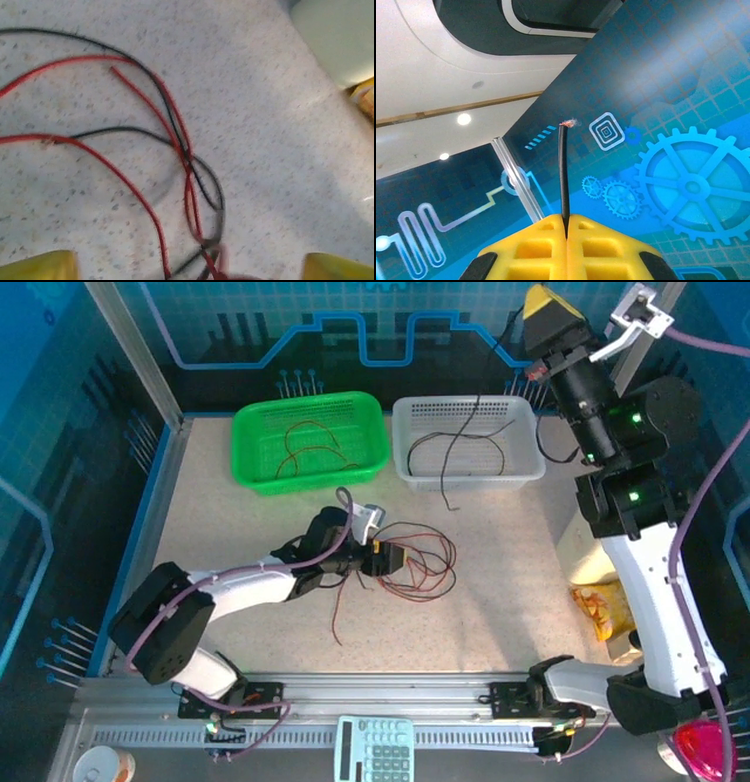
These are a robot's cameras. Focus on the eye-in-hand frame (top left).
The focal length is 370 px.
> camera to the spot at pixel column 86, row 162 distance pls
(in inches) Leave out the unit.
8.3
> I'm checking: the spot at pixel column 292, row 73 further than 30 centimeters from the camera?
Yes.
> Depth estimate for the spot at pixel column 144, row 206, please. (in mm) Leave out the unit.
222
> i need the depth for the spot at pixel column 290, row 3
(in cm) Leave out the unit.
44.2
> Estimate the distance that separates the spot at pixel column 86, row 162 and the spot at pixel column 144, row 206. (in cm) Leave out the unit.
4.4
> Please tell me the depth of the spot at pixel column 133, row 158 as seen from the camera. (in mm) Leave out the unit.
230
